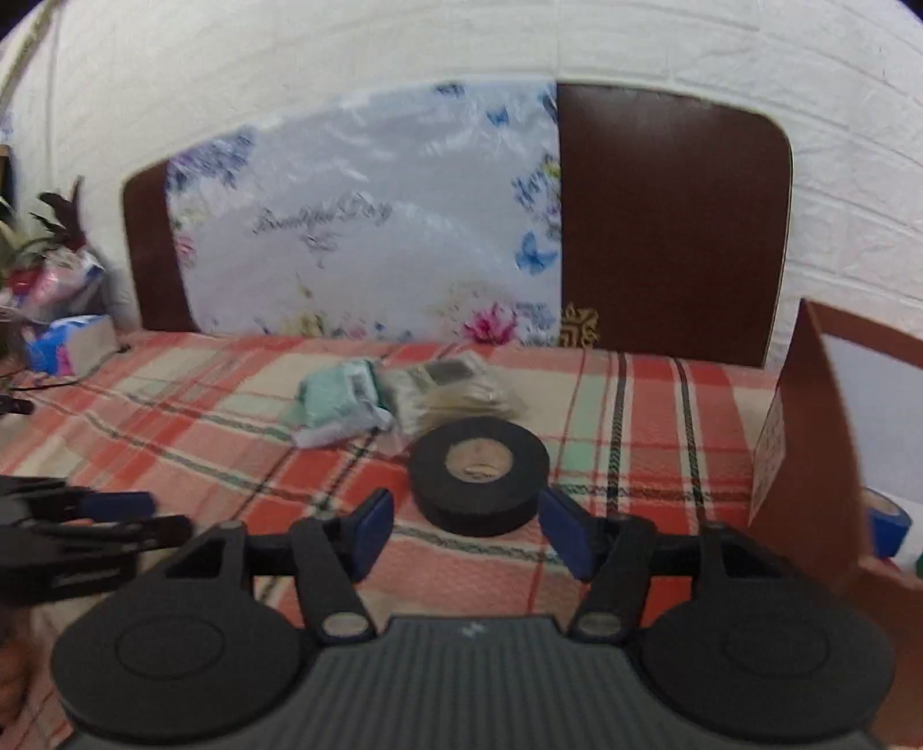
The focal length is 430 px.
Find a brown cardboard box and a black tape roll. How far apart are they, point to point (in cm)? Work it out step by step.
Brown cardboard box: pixel (806, 459), depth: about 11.7 cm
Black tape roll: pixel (479, 472), depth: about 21.9 cm
Offset in the image plane: about 11.6 cm
Depth offset = 21.9 - 11.7 = 10.2 cm
Distance = sqrt(offset in the image plane^2 + depth offset^2) = sqrt(11.6^2 + 10.2^2) = 15.4 cm
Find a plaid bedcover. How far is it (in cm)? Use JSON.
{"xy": [180, 417], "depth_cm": 30.0}
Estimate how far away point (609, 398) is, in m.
0.293
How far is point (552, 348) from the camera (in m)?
0.373
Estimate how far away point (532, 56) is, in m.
0.282
